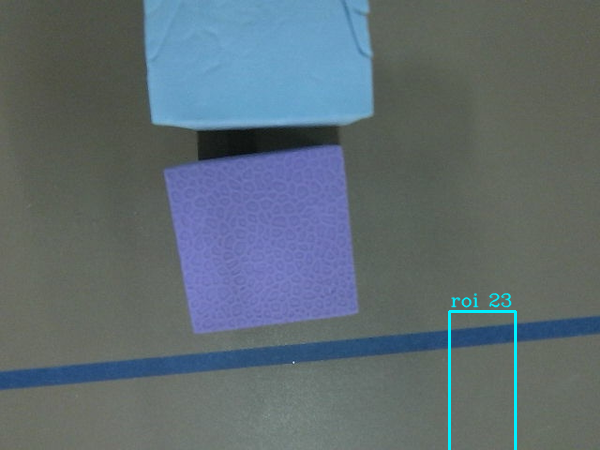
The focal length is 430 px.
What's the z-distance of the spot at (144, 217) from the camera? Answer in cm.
~20.6 centimetres

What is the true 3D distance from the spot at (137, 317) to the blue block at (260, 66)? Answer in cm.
~14.5 centimetres

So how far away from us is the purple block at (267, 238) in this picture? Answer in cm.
~14.9 centimetres

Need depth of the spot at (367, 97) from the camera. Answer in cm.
~12.8 centimetres

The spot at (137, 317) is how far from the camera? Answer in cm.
~21.4 centimetres

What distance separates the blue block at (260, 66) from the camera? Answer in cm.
~12.6 centimetres

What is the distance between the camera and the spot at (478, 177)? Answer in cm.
~20.6 centimetres

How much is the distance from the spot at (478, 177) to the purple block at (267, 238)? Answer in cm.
~11.6 centimetres

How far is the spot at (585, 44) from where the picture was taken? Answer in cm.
~19.7 centimetres

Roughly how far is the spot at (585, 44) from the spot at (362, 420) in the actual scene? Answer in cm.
~21.1 centimetres

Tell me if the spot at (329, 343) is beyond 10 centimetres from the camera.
yes

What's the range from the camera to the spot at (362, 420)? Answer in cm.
~22.6 centimetres

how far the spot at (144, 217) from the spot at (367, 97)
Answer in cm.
~12.6 centimetres

